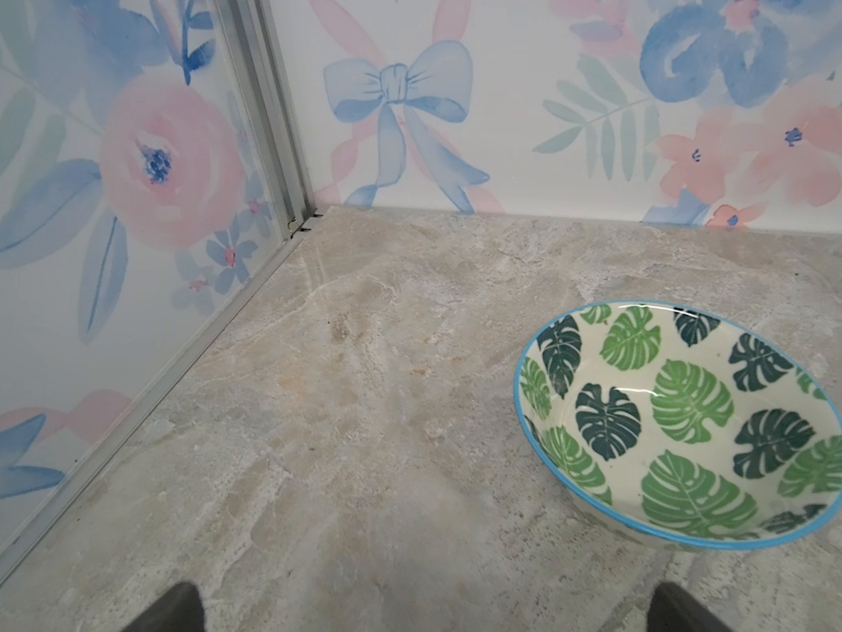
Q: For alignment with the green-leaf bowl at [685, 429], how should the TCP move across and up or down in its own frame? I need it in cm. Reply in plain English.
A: Go 12.8 centimeters right and 5.1 centimeters down.
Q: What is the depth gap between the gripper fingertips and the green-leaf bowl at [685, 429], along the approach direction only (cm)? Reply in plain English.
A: 12.2 centimeters.
